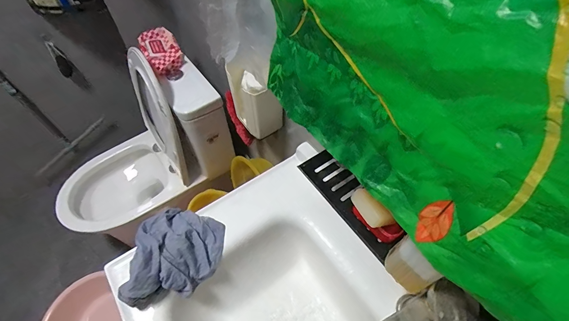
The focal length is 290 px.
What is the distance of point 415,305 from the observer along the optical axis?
0.42 m

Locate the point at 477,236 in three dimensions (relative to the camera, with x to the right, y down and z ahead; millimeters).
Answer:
(133, 52, 201)

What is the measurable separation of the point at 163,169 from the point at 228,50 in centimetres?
105.5

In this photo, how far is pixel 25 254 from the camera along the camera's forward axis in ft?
3.39

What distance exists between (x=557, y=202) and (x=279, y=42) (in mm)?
268

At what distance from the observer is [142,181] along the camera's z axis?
1275 mm

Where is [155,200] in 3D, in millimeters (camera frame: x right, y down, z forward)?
(-476, 149, 1078)

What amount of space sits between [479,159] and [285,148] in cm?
85.3

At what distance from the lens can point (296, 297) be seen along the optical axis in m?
0.67

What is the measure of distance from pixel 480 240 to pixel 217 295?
56.8 centimetres

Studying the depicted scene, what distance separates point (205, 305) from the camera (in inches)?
24.59

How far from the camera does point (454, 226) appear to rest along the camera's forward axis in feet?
0.71

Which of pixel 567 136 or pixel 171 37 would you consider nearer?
pixel 567 136

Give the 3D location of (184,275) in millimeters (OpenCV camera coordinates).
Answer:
(-190, 218, 552)

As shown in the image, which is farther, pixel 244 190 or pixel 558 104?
pixel 244 190

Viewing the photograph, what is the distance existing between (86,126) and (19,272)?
0.65 m

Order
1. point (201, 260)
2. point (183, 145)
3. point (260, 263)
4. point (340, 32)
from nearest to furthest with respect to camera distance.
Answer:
point (340, 32) → point (201, 260) → point (260, 263) → point (183, 145)

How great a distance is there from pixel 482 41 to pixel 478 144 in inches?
2.32

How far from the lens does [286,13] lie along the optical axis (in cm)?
28.2

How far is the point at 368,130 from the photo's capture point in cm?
26.1

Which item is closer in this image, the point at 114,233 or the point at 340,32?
the point at 340,32

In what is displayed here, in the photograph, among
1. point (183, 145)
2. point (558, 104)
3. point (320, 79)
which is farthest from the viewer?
point (183, 145)

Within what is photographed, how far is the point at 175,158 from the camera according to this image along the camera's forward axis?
98.9cm
